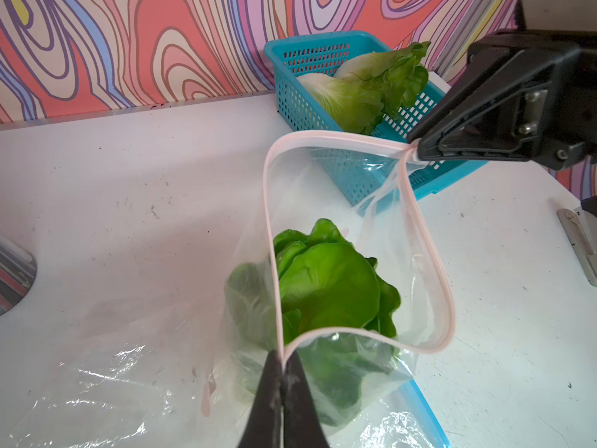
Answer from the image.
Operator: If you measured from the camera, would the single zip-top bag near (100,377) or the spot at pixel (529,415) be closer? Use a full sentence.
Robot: In the comparison between the single zip-top bag near (100,377) and the spot at pixel (529,415), the closer to the camera is the single zip-top bag near (100,377).
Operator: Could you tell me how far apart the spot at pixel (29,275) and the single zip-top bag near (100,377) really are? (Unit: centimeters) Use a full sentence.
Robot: In the real scene, the spot at pixel (29,275) and the single zip-top bag near (100,377) are separated by 13.4 cm, point to point.
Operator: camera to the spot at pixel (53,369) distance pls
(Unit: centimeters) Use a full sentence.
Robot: In this image, the depth of the spot at pixel (53,369) is roughly 23.7 cm.
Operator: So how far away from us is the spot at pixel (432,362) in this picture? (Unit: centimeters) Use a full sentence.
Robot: In camera coordinates, the spot at pixel (432,362) has a depth of 33.6 cm.
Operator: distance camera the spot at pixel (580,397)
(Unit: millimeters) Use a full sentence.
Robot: The spot at pixel (580,397) lies at roughly 359 mm from the camera.
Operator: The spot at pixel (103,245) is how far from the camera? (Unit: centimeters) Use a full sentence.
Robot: The camera sees the spot at pixel (103,245) at a depth of 30.7 cm.
